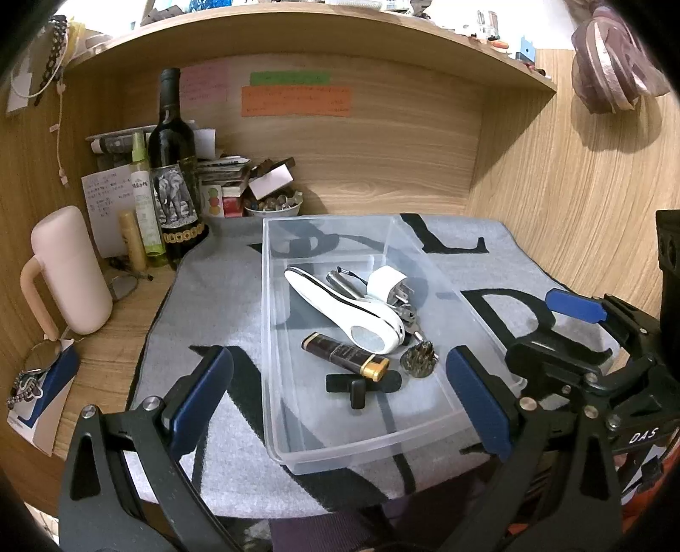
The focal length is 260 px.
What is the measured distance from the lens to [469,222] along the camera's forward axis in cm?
48.8

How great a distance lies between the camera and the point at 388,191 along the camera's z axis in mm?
545

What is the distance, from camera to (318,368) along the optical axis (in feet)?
0.720

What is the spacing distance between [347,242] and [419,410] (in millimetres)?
216

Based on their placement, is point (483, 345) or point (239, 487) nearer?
point (239, 487)

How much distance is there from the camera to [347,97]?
1.364ft

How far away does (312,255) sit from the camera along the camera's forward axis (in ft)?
1.076

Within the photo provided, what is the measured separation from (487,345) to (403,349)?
0.303 ft

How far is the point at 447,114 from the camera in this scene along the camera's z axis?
18.12 inches

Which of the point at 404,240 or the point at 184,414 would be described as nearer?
the point at 184,414

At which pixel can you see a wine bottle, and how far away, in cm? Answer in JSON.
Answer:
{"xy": [174, 170], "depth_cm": 26.0}

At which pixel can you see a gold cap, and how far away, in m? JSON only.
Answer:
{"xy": [375, 368], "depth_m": 0.188}

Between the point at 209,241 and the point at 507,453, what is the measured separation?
0.396 meters

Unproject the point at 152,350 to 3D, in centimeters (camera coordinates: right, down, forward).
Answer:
(-18.9, 7.7, 20.7)

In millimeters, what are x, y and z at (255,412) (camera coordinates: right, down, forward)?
(-66, 107, 176)

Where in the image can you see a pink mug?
[68,272]

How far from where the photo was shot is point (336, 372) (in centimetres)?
21.7

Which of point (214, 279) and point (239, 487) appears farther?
point (214, 279)

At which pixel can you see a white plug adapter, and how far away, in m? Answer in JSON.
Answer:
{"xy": [387, 283], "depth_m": 0.266}

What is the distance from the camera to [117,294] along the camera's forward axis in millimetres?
279

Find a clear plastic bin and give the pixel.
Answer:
[272, 340]

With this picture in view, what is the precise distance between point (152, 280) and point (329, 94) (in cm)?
44.3
